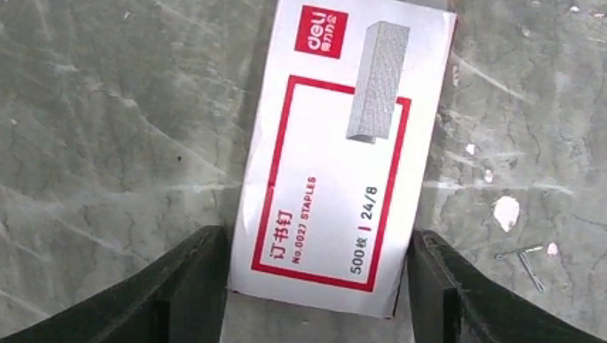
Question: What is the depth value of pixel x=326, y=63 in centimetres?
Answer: 13.2 centimeters

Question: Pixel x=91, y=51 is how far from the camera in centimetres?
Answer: 14.8 centimeters

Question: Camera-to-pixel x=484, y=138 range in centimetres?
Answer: 14.6 centimeters

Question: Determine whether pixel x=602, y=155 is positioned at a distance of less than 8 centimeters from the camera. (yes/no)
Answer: no

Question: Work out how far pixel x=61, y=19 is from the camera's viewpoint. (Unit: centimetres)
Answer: 14.7 centimeters

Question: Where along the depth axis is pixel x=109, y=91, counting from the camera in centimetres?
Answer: 15.0 centimeters

